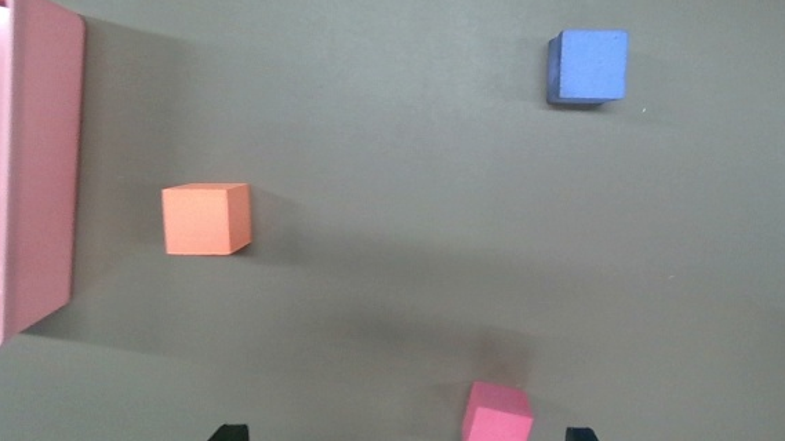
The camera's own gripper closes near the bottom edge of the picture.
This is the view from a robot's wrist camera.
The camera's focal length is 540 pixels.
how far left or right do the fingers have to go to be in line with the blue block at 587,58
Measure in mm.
138 mm to the right.
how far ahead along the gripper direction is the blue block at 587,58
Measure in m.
0.329 m.
